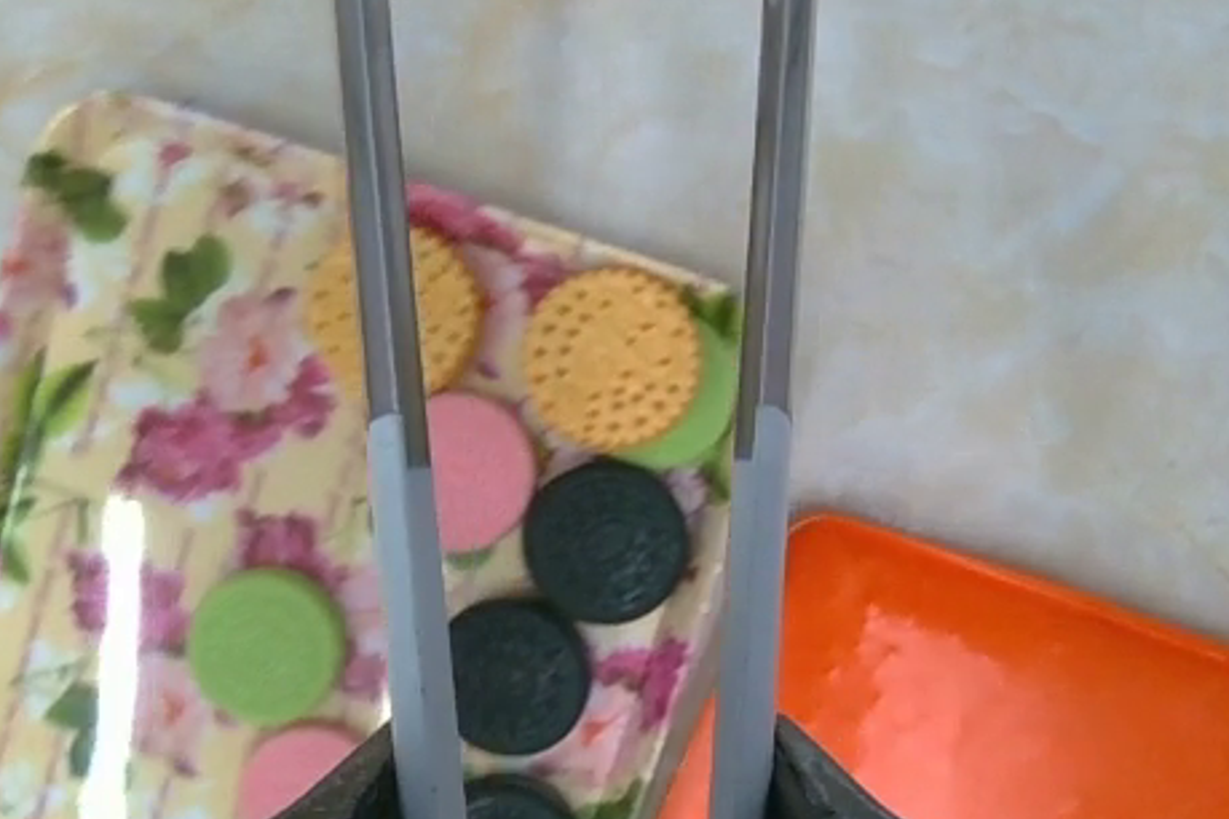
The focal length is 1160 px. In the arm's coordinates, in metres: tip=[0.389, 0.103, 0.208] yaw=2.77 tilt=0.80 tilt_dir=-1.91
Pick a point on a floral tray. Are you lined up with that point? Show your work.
Floral tray: at (161, 448)
Going straight down, the gripper lands at: (625, 605)
Error right in the image ≈ -0.134 m
Error up in the image ≈ 0.044 m
Image right, in the arm's axes = (cos(yaw), sin(yaw)) = (cos(2.77), sin(2.77)) = (-0.932, 0.363)
Image up, in the arm's axes = (-sin(yaw), cos(yaw)) = (-0.363, -0.932)
Move = error right * image right + error up * image up = -0.134 * (-0.932, 0.363) + 0.044 * (-0.363, -0.932) = (0.109, -0.090) m
Target = tip + move = (0.389, 0.103) + (0.109, -0.090) = (0.498, 0.013) m
Distance to move = sqrt(0.109^2 + (-0.090)^2) = 0.141 m
Lined up (within 0.02 m)? 0.141 >= 0.02, so no
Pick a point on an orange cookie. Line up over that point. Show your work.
Orange cookie: at (611, 349)
Going straight down, the gripper lands at: (625, 605)
Error right in the image ≈ -0.003 m
Error up in the image ≈ 0.069 m
Image right, in the arm's axes = (cos(yaw), sin(yaw)) = (cos(2.77), sin(2.77)) = (-0.932, 0.363)
Image up, in the arm's axes = (-sin(yaw), cos(yaw)) = (-0.363, -0.932)
Move = error right * image right + error up * image up = -0.003 * (-0.932, 0.363) + 0.069 * (-0.363, -0.932) = (-0.022, -0.065) m
Target = tip + move = (0.389, 0.103) + (-0.022, -0.065) = (0.367, 0.038) m
Distance to move = sqrt((-0.022)^2 + (-0.065)^2) = 0.069 m
Lined up already (within 0.02 m)? 0.069 >= 0.02, so no
